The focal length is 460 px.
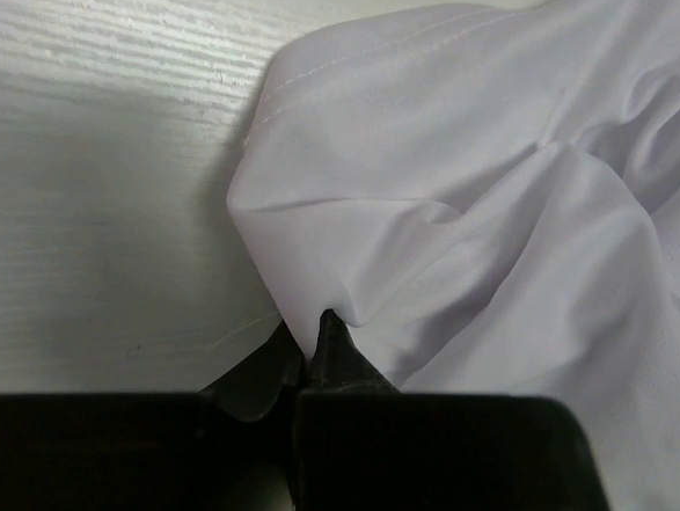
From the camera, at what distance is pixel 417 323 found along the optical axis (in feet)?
0.507

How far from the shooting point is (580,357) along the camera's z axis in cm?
15.6

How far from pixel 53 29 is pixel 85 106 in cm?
1.7

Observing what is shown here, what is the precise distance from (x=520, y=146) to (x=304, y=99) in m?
0.077

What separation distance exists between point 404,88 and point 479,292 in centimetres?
7.2

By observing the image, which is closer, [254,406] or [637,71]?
[254,406]

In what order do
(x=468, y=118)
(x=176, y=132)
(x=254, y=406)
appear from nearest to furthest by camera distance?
1. (x=254, y=406)
2. (x=176, y=132)
3. (x=468, y=118)

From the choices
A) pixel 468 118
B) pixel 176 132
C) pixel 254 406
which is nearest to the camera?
pixel 254 406

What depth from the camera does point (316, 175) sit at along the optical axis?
129 millimetres

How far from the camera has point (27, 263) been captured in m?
0.114

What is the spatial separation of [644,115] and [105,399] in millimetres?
194

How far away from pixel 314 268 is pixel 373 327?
0.033m

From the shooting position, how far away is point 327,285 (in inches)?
5.22

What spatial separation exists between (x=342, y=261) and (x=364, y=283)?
0.010 meters

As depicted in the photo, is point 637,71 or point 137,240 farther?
point 637,71

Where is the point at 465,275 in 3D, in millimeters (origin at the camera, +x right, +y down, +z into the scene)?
(43, 7, 155)

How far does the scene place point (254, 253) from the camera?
13.0 cm

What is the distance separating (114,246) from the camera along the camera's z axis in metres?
0.121

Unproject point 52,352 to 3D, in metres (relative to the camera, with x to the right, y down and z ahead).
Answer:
(-0.079, 0.027, 0.122)

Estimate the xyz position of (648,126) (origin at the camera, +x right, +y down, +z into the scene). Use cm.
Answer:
(11.1, -4.6, 16.5)

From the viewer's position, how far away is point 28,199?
111mm

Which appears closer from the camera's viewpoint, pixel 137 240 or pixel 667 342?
pixel 137 240

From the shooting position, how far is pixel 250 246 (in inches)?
5.08
